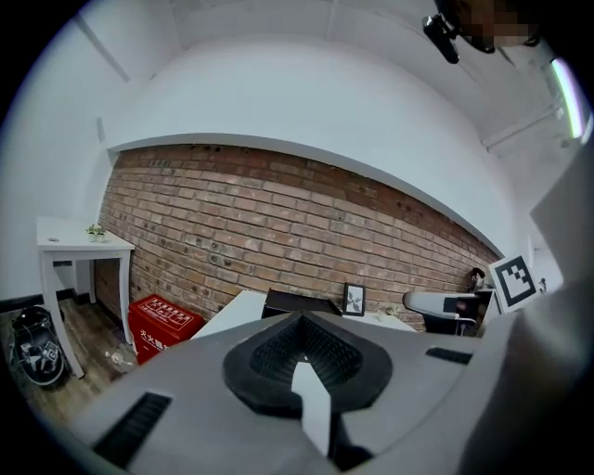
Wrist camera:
Tell me the distance between the camera and the spot at pixel (404, 324). Answer in centimetres. Roughly is fine. Tell me briefly.
56 centimeters.
Distance from the spot at pixel (180, 179) to the box at (295, 301)? Answer in centimetres. Roughly is fine. Answer in a sentence.
That's roughly 89 centimeters.
how far away is the box at (295, 301) from the camera in this shot
Answer in centimetres. Roughly is fine. Tell me briefly.
Maybe 45 centimeters.
Tell me the distance from the viewpoint to the spot at pixel (180, 179). Answer in centimetres. Roughly is fine. Answer in a sentence.
I'd estimate 63 centimeters.
